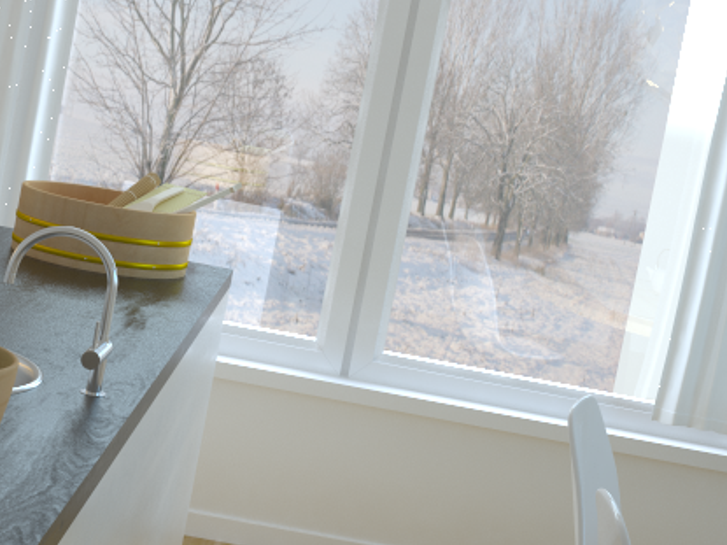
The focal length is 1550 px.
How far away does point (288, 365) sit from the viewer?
15.5ft

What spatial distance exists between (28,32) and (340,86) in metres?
0.93

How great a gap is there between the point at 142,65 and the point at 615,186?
4.85 feet

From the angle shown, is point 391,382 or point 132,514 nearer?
point 132,514

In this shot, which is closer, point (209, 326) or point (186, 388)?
point (186, 388)

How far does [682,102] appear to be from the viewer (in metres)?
4.67

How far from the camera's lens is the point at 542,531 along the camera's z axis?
473cm

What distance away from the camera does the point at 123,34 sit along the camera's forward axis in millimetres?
4648

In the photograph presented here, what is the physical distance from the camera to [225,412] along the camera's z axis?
4690 mm

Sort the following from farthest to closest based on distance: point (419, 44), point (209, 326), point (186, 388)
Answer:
1. point (419, 44)
2. point (209, 326)
3. point (186, 388)

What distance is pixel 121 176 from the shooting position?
4.70 meters

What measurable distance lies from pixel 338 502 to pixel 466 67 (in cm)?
137

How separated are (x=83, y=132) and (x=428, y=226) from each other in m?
1.08

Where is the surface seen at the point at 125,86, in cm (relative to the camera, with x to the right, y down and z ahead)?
(-72, -56, 467)

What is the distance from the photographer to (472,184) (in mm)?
4704

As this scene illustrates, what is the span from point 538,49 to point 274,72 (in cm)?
80

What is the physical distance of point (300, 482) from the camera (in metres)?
4.72

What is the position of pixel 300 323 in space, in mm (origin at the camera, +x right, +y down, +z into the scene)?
(-192, 153, 4752)

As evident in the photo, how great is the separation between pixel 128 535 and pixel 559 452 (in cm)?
256

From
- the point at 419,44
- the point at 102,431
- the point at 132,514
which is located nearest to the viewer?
the point at 102,431

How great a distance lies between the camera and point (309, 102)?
4.67 m

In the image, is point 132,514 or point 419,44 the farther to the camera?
point 419,44

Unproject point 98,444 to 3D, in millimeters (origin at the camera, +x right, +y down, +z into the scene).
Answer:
(-312, 201, 1849)
